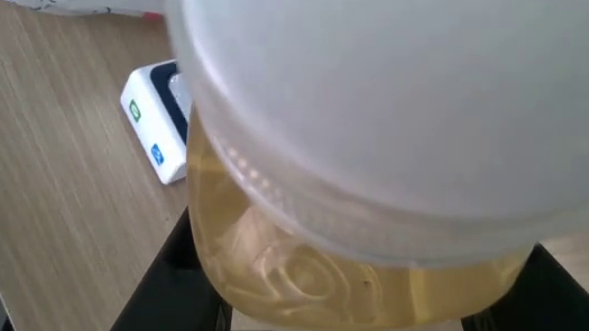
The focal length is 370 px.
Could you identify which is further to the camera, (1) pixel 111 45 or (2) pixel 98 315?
(1) pixel 111 45

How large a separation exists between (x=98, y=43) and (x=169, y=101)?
11.9cm

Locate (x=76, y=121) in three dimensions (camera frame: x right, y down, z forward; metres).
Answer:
(-0.194, -0.039, 0.332)

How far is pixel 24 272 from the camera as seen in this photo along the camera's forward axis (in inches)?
10.78

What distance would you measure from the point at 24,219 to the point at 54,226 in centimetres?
2.1

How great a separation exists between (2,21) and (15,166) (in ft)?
0.444

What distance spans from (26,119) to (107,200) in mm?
93

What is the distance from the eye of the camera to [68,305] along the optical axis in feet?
0.916

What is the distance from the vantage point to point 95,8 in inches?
13.35

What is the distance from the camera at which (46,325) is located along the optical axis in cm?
26.8

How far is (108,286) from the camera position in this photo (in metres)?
0.297

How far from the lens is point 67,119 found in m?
0.329

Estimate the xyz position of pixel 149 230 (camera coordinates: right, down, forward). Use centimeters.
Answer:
(-12.9, 5.8, 32.9)

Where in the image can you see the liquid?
(392, 296)

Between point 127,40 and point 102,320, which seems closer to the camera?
point 102,320

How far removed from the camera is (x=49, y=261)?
28.4 cm

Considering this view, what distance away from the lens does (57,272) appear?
0.284 m
